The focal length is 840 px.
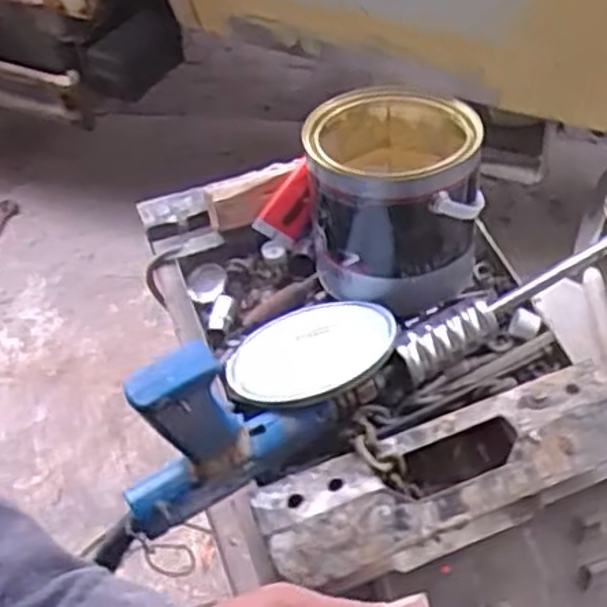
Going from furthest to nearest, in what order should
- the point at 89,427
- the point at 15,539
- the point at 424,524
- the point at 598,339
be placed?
1. the point at 89,427
2. the point at 598,339
3. the point at 424,524
4. the point at 15,539

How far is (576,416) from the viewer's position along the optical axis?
0.69m

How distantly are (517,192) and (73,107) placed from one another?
121.6 cm

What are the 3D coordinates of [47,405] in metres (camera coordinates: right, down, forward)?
(-0.529, 0.213, 1.888)

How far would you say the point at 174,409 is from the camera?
59.6 centimetres

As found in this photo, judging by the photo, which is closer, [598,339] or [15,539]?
[15,539]

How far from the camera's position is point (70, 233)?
2.37 meters

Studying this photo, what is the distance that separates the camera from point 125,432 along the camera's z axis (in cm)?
188.7

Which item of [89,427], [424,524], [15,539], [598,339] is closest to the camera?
[15,539]

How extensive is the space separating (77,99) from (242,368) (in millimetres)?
1483

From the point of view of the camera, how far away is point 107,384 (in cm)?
199.3

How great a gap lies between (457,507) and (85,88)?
1.69 m

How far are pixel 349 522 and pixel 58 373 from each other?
148.2cm

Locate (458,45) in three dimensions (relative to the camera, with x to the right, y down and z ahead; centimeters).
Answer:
(29.3, -48.6, 155.6)

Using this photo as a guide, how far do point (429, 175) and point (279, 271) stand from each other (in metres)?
0.23

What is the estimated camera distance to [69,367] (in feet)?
6.63

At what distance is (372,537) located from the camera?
65.7 cm

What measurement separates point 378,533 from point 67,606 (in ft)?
0.97

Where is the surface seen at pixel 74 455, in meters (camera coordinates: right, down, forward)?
(-0.446, 0.302, 1.778)

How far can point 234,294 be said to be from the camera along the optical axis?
87.4 centimetres

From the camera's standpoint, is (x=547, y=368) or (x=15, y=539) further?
(x=547, y=368)

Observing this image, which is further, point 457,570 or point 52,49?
point 52,49

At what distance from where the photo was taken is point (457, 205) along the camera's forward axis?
741mm
